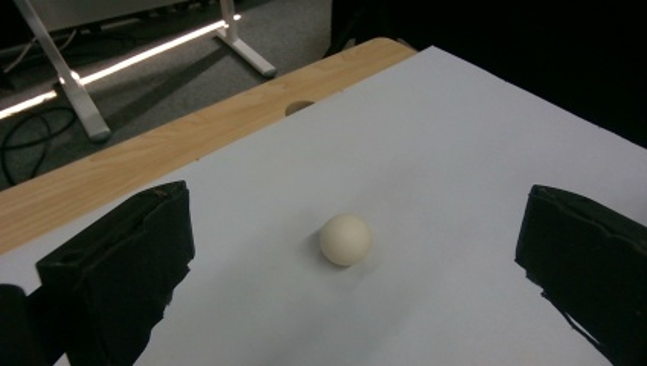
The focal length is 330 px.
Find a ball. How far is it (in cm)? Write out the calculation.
Location: (347, 238)
Endpoints: (320, 252), (368, 228)
Size in the image = √((368 - 320)² + (252 - 228)²) = 54 px
Actual size ≈ 4.1 cm
Depth = focal length · actual size / size in the image = 330 · 4.1 / 54 = 25.1 cm
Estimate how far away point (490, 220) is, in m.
0.305
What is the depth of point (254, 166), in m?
0.331
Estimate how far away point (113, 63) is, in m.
1.571
